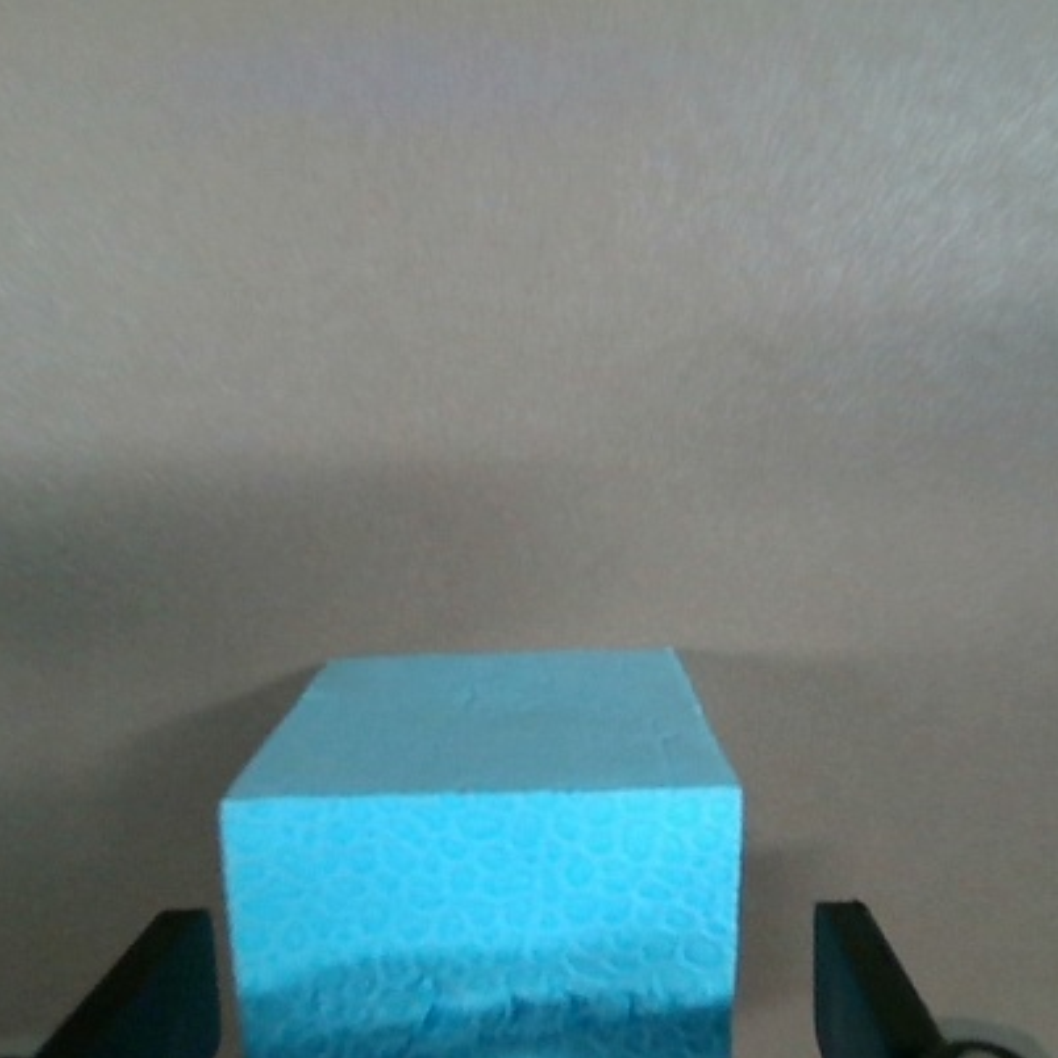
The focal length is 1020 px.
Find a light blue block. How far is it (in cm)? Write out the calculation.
Location: (482, 848)
Endpoints: (230, 913), (735, 913)
Size in the image = 735 − 230 = 505 px
Actual size ≈ 5.7 cm
Depth = focal length × actual size / size in the image = 1020 × 5.7 / 505 = 11.5 cm
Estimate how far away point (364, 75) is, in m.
0.155
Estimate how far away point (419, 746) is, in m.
0.129
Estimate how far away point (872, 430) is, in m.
0.170
